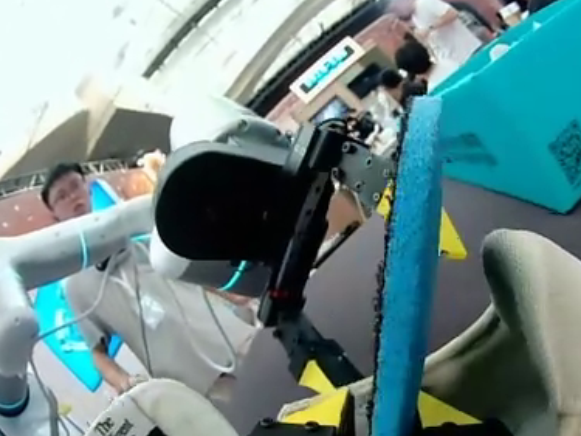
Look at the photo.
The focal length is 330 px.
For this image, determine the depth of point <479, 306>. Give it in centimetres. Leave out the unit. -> 22.3
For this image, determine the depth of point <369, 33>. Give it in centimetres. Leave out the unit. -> 544.4
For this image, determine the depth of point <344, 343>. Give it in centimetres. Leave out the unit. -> 38.6
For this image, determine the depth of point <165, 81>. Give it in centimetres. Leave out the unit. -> 550.0
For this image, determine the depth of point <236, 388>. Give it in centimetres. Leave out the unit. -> 65.0
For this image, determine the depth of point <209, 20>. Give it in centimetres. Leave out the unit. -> 486.8
